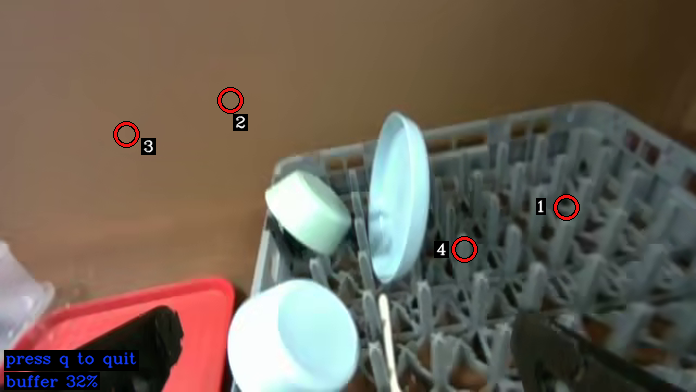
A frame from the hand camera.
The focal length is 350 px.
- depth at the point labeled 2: 54.0 centimeters.
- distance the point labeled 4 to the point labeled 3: 54.0 centimeters.
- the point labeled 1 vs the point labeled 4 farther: The point labeled 1.
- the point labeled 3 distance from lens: 56.7 centimeters.
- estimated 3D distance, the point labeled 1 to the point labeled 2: 50.0 centimeters.
